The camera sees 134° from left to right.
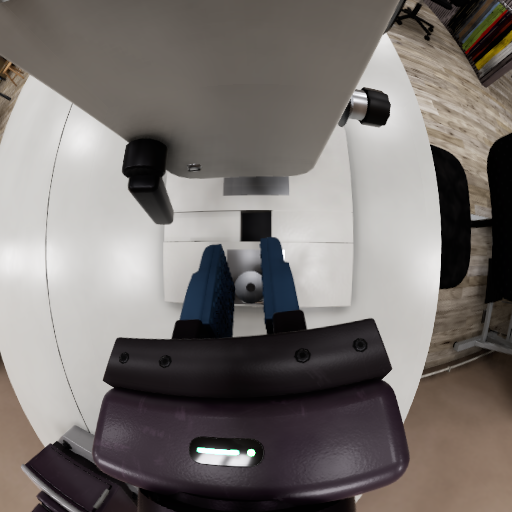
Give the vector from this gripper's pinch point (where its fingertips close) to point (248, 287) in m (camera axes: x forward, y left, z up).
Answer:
(0.009, -0.001, -0.014)

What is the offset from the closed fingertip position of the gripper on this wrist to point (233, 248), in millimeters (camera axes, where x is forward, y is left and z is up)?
(64, 14, 13)

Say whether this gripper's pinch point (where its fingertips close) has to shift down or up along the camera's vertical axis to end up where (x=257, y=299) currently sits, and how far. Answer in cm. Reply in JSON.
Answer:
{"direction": "down", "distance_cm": 2.2}

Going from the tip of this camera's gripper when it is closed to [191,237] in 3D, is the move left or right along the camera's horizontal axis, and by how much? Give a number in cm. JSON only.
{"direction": "left", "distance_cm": 5.5}

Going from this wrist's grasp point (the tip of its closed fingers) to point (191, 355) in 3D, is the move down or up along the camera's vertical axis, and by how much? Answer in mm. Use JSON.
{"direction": "down", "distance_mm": 25}

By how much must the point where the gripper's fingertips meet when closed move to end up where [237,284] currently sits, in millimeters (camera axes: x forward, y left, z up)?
(9, 6, -12)

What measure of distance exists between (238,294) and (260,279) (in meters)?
0.017

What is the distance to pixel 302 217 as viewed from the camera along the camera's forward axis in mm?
190

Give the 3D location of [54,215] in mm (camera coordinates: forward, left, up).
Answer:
(227, 303, 61)

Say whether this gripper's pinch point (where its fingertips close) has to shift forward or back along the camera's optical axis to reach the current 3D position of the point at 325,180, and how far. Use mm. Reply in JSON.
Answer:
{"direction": "forward", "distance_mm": 56}

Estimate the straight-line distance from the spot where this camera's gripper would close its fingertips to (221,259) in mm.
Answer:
20

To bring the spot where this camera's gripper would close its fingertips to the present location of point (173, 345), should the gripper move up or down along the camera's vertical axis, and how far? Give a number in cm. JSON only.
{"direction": "down", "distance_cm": 2.4}

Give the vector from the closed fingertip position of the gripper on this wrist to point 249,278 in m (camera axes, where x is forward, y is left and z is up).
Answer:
(0.009, -0.002, -0.008)

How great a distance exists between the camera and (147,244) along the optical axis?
0.708 ft

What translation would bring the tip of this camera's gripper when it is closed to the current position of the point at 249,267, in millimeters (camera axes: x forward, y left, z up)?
(63, 0, -4)

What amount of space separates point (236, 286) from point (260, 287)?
16mm

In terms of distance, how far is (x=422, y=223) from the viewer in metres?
0.194

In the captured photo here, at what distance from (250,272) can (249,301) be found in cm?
1.9

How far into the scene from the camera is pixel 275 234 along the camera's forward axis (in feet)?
0.630

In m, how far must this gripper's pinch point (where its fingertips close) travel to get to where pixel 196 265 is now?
0.083
